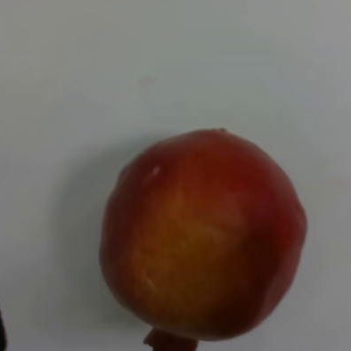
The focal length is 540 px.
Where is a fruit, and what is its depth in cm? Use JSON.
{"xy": [203, 235], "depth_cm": 17.3}
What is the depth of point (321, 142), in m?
0.237
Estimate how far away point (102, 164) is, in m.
0.245
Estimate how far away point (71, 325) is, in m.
0.244
